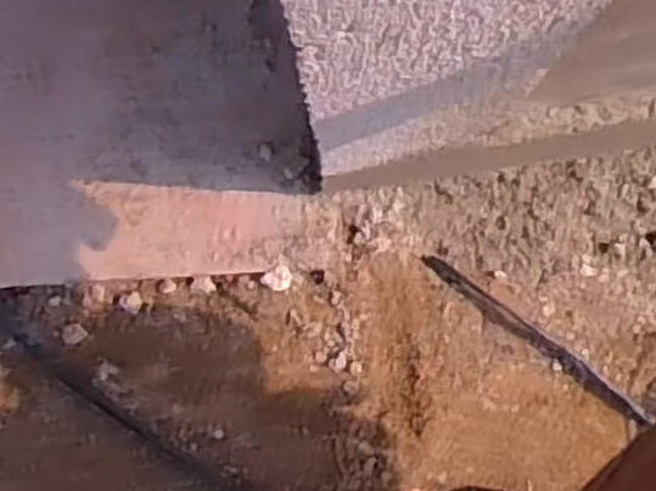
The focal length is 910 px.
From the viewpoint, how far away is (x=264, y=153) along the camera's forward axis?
0.63 meters

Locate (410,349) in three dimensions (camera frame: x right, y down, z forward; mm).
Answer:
(60, 75, 656)

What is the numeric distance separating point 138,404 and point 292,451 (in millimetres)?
116

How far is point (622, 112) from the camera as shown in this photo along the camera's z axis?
523 millimetres

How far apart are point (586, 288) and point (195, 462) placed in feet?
1.01

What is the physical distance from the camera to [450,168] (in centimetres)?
64.4

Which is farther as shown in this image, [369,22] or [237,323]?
[237,323]

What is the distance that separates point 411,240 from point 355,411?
12.9cm

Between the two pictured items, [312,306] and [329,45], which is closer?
[329,45]

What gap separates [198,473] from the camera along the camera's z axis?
2.111 ft

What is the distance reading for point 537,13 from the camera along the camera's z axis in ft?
0.86

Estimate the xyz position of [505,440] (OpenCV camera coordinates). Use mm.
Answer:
(126, 139, 647)

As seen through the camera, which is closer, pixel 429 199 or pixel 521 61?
pixel 521 61

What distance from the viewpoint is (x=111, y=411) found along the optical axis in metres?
0.65

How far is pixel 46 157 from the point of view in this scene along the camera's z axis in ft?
2.12

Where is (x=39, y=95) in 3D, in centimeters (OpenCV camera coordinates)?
(-20.6, -10.7, 64.6)

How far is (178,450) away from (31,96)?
27.3 centimetres

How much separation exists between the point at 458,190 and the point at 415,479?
0.681 ft

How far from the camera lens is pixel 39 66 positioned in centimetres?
65.1

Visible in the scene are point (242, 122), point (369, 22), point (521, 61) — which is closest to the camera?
point (369, 22)

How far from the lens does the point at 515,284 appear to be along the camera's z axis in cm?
66.2

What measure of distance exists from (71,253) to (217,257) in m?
0.11

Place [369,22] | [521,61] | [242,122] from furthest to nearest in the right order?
[242,122]
[521,61]
[369,22]
